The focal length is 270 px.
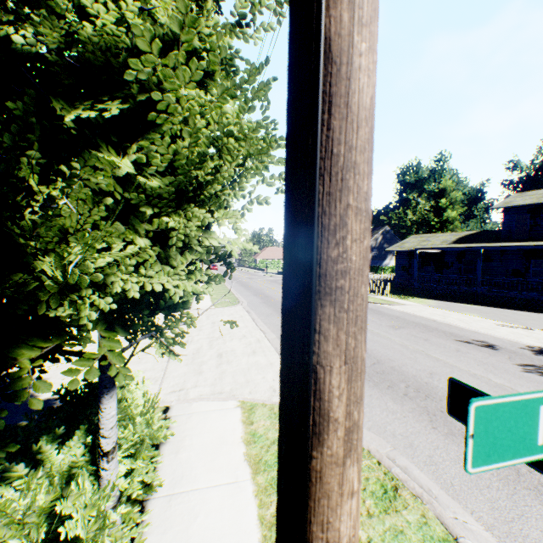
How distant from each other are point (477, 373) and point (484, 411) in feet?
28.2

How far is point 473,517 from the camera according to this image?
3143 mm

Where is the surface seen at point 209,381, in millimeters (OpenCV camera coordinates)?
(-1429, 2553, 6309)

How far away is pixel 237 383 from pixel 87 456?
3670 millimetres

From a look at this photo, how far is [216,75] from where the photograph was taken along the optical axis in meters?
1.52

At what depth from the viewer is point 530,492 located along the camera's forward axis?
138 inches

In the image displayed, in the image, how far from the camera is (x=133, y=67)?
127 cm

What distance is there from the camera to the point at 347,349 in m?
0.60

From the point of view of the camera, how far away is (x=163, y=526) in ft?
9.32

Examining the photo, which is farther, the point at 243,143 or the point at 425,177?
the point at 425,177

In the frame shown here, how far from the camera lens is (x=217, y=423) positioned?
4.63 metres

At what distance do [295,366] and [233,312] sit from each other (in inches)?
563

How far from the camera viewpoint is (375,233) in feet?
200

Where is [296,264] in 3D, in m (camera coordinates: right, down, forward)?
(0.06, -0.02, 0.61)

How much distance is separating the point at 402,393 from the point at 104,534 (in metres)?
5.74

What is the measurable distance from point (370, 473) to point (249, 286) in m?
26.5

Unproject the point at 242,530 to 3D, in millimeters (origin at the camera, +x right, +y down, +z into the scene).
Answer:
(-304, 2691, 2818)

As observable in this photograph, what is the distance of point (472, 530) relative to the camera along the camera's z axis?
9.80ft

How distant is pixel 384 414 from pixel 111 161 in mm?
5810

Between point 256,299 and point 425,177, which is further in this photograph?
point 425,177

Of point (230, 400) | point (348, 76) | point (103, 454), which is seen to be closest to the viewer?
point (348, 76)

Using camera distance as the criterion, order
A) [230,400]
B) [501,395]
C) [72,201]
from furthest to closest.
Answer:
1. [230,400]
2. [72,201]
3. [501,395]
